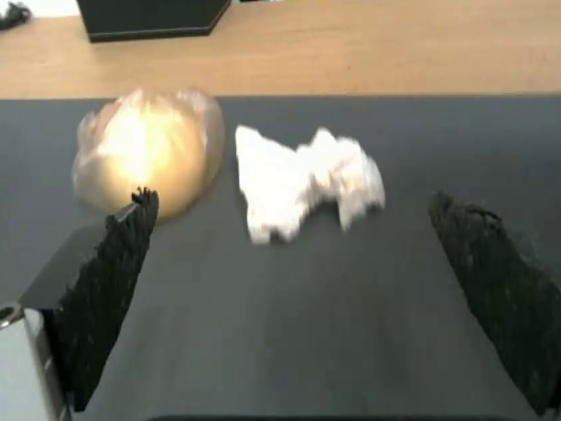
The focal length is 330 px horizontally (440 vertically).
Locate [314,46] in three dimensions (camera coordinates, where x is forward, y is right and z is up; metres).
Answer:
(0.420, 0.044, 0.159)

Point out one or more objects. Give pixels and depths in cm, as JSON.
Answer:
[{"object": "tissue", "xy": [306, 179], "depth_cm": 22.1}]

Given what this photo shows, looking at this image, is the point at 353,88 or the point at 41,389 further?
the point at 353,88

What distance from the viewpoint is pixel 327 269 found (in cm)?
21.1

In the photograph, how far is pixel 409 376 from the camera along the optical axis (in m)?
0.171

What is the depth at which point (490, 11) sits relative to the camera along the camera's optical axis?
465 mm

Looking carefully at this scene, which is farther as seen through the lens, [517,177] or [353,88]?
[353,88]

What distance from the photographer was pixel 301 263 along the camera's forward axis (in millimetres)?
215

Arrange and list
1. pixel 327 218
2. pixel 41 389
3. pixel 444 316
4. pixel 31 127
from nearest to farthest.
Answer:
pixel 41 389 → pixel 444 316 → pixel 327 218 → pixel 31 127

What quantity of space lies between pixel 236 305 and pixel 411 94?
0.248 metres

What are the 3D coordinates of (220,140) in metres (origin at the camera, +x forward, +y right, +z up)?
(0.263, -0.049, 0.043)

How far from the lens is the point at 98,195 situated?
0.222 metres

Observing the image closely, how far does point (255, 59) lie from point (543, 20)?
381 mm

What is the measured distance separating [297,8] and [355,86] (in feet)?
0.742

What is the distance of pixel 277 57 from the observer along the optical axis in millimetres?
403

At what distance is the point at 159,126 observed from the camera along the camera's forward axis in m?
0.215

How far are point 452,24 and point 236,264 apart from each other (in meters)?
0.407

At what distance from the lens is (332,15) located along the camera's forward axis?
486 mm
